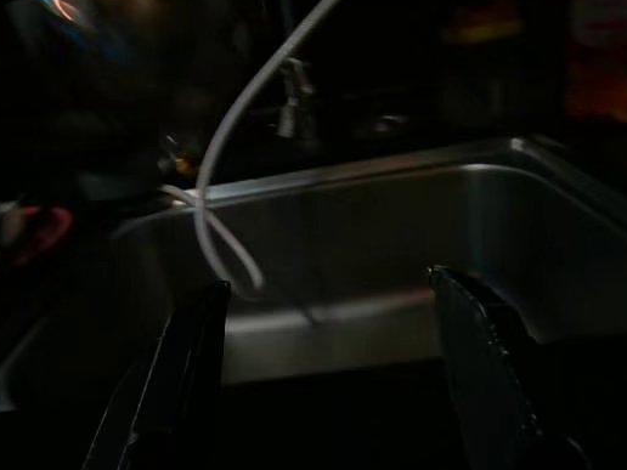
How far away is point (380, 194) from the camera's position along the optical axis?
0.594m

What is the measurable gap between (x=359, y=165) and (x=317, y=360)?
236 millimetres

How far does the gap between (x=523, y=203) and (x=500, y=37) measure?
195 millimetres

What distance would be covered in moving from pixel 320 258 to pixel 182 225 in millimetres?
174

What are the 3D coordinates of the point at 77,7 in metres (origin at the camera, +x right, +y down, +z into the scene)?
(-0.251, -0.241, 0.503)

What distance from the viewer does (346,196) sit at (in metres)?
0.596

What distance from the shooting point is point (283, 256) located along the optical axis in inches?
24.33

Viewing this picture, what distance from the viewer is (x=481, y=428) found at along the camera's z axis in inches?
3.30

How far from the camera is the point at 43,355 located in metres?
0.404

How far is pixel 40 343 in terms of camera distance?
0.404 metres

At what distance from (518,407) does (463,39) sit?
0.581 m

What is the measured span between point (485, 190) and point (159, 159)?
392 mm

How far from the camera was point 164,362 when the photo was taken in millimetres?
77

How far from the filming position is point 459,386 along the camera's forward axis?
3.74 inches

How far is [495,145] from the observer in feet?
1.936

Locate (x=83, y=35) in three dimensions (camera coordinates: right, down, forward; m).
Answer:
(-0.249, -0.216, 0.514)

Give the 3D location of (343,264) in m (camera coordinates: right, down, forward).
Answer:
(0.037, 0.035, 0.624)

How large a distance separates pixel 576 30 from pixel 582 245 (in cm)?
24.7
